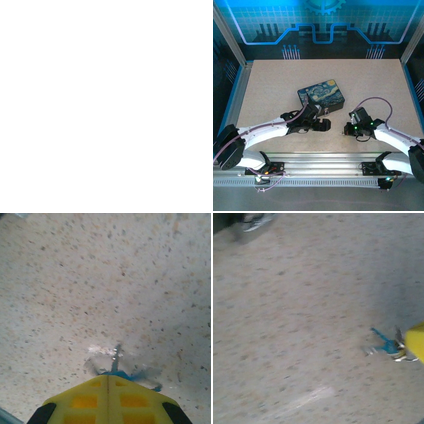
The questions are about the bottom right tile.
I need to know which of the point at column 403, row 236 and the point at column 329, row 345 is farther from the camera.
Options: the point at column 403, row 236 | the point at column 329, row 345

the point at column 403, row 236

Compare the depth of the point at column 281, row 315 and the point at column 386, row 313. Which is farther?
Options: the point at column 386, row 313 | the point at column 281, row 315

the point at column 386, row 313

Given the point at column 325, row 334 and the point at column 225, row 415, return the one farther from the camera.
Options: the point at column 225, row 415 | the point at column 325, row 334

the point at column 325, row 334

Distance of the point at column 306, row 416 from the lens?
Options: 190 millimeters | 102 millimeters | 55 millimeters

190 millimeters

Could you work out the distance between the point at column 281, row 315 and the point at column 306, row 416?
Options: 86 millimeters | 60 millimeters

86 millimeters

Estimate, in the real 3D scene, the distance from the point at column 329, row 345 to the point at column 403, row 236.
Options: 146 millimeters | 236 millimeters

146 millimeters

